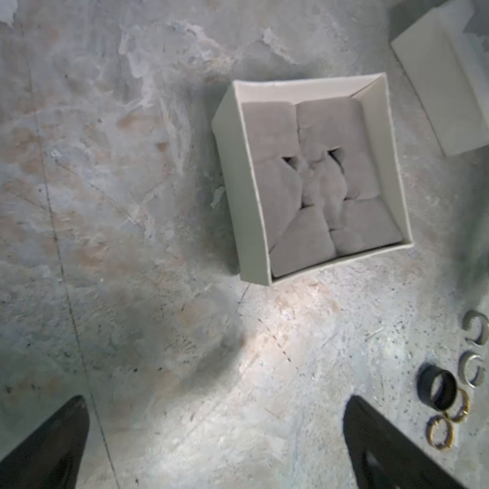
> What distance along the pointing axis separates the jaws from the open empty box at (230, 177), in millimetres?
60 millimeters.
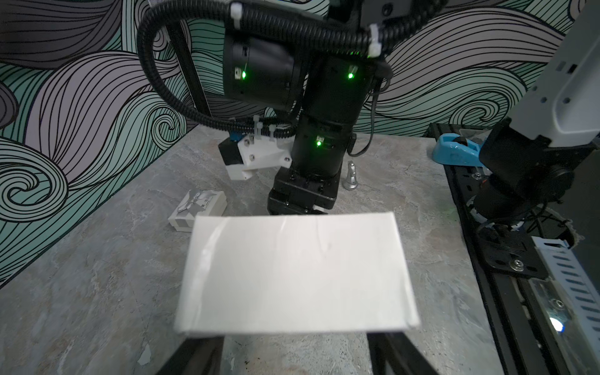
> What distance along the pointing axis separates the jaws from the bow at (197, 209), in millimetres?
257 millimeters.
